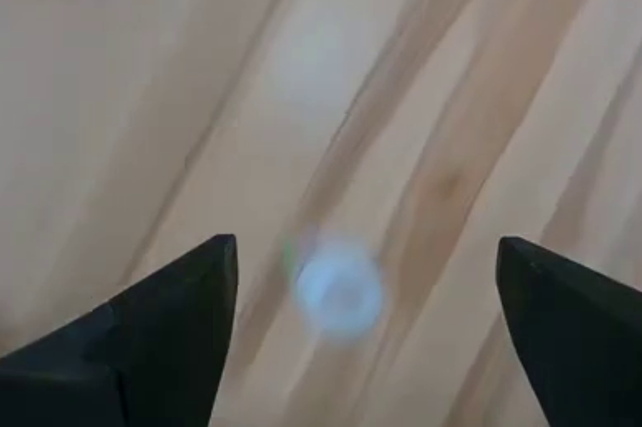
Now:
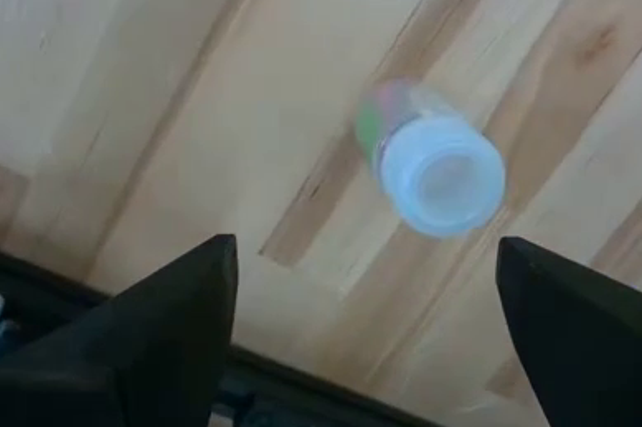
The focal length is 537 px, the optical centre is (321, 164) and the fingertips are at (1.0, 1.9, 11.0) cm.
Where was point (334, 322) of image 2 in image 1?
[284, 415]
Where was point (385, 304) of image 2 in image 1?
[326, 393]
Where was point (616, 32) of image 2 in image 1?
[464, 173]
